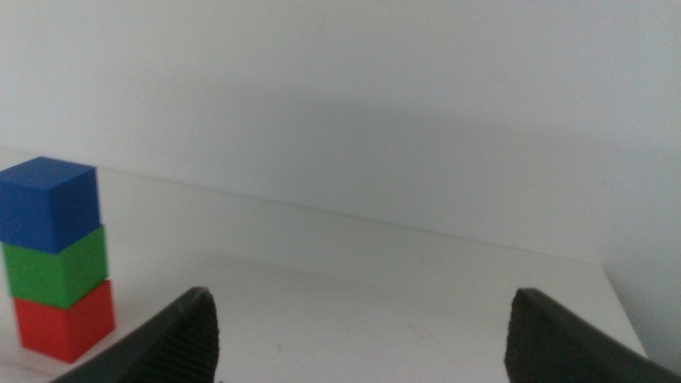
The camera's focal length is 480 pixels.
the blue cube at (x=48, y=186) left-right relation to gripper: left
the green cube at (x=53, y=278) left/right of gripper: left
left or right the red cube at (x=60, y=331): left
